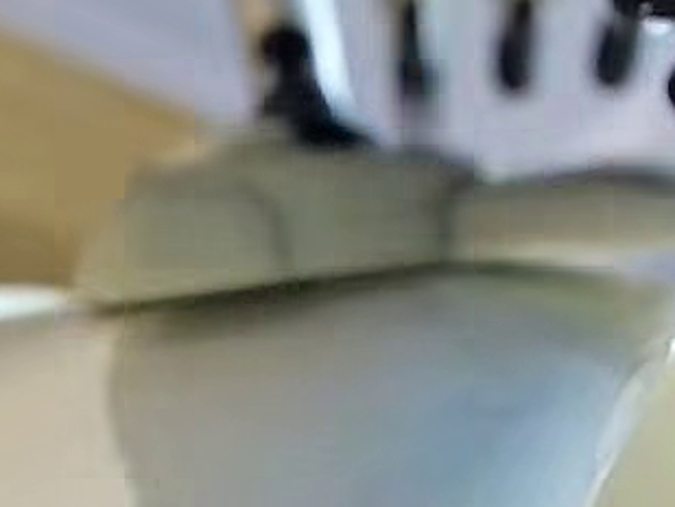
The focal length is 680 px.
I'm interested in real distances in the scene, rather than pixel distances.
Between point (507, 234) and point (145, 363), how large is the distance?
2.64 inches

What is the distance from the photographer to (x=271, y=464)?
0.370 feet

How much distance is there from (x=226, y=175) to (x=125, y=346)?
0.116 ft

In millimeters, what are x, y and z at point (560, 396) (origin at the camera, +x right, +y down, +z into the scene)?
(36, 23, 108)

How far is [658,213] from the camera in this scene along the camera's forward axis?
0.360 feet

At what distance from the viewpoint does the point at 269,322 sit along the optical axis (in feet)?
0.417

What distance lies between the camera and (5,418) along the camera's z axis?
133 millimetres

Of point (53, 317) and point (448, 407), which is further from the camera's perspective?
point (53, 317)

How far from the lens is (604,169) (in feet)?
0.391

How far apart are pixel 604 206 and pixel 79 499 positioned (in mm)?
96

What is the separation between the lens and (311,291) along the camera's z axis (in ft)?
0.423

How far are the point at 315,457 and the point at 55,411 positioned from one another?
0.155ft

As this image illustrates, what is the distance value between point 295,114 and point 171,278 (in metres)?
0.041

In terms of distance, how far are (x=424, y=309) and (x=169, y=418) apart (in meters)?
0.045

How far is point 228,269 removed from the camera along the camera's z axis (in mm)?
133

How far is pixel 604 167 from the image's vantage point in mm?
126

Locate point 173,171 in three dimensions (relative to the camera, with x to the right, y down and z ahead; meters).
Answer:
(-0.031, -0.017, 0.146)

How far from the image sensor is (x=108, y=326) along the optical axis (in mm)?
138

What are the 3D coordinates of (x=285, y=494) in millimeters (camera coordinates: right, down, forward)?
(-7, 36, 110)
